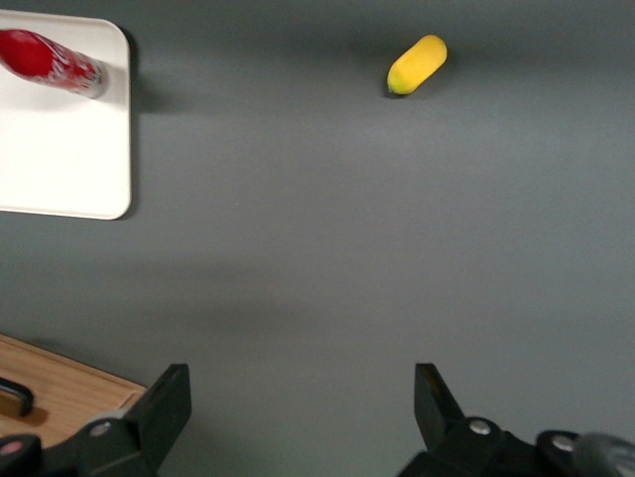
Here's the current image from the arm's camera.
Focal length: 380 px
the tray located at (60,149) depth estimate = 53.9 cm
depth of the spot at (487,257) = 56.8 cm
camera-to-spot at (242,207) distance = 55.5 cm
